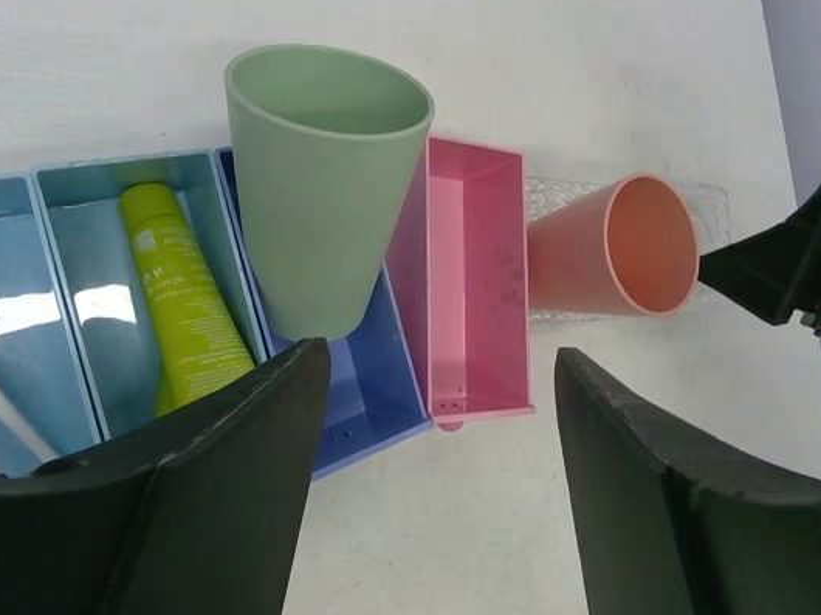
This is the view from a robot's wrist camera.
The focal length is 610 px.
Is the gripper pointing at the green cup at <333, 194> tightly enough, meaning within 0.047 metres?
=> No.
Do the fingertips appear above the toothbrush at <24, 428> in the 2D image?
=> Yes.
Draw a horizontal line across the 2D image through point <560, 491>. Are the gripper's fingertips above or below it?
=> The gripper's fingertips appear above point <560, 491> in the 2D image.
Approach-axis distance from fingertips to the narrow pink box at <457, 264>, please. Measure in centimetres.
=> 20.7 centimetres in the pointing direction.
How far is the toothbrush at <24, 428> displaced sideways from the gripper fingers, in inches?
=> Close to 7.4 inches to the left.
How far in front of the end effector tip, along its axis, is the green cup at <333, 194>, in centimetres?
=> 10.1 centimetres in the pointing direction.
